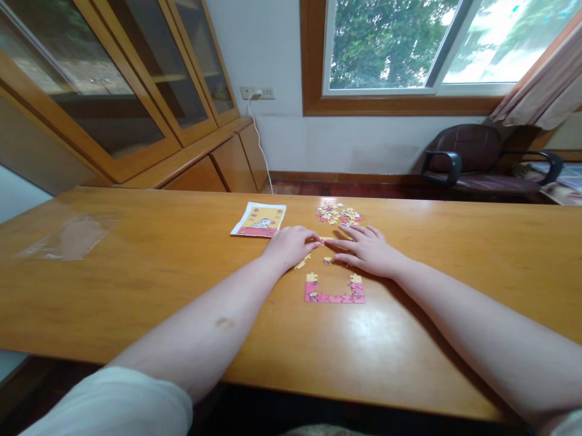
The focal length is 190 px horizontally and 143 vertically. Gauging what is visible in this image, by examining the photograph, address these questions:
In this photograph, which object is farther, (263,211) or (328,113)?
(328,113)

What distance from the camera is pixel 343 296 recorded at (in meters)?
0.32

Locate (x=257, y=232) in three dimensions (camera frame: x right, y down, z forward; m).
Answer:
(-0.077, 0.044, 0.446)

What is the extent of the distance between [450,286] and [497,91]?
1.82m

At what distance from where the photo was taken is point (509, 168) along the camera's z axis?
1308 mm

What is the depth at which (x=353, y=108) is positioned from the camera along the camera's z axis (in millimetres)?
1404

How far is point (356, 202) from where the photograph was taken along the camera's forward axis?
534 mm

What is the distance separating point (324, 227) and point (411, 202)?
28.4 cm

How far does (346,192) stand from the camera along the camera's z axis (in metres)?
1.79

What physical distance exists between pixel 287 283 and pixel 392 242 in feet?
0.87

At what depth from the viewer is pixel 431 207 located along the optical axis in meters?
0.49

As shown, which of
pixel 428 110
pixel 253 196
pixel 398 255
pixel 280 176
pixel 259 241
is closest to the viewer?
pixel 398 255

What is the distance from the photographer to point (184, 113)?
158.0cm

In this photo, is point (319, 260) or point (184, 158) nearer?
point (319, 260)

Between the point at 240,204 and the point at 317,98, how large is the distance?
1.39m

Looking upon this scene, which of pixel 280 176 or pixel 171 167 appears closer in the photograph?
pixel 171 167

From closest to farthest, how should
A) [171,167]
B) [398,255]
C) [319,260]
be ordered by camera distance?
[398,255] < [319,260] < [171,167]

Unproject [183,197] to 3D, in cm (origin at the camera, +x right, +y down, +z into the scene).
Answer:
(-33.3, -8.4, 60.9)

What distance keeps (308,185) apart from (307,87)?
98.6 centimetres

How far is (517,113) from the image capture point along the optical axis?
1.14 meters

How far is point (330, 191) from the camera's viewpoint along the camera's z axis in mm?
1858

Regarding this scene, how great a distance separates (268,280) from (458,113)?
2.05 m

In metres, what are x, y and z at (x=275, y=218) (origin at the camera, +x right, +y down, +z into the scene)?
(-0.038, 0.002, 0.494)
